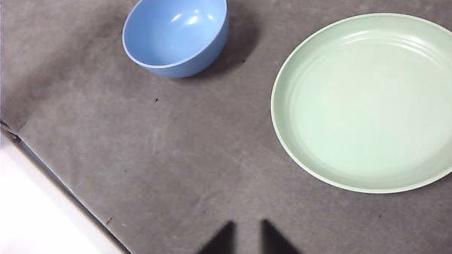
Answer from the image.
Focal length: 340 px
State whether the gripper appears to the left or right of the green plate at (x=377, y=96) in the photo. Left
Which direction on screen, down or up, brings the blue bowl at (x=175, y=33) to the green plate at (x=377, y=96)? Down
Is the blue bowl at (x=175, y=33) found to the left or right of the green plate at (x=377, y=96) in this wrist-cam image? Left
